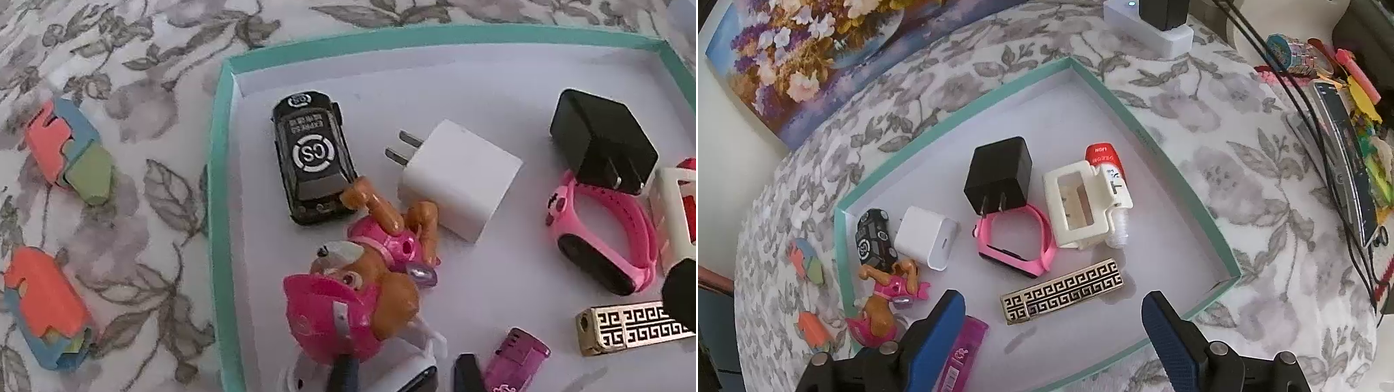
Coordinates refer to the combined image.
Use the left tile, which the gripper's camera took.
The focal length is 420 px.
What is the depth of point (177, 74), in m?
0.222
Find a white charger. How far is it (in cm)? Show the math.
Position in the image: (462, 175)
Opposite edges: (411, 154), (500, 203)
Apparent size = √((500 − 411)² + (203 − 154)²) = 102 px
Real size ≈ 4.3 cm
Depth = focal length × real size / apparent size = 420 × 4.3 / 102 = 17.7 cm
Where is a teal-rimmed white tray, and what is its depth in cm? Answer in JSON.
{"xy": [218, 172], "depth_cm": 17.3}
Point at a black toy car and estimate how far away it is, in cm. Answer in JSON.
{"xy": [310, 155], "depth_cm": 17.1}
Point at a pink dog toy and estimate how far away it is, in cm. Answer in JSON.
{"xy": [355, 288], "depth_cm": 13.1}
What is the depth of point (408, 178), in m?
0.175
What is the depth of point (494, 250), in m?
0.192
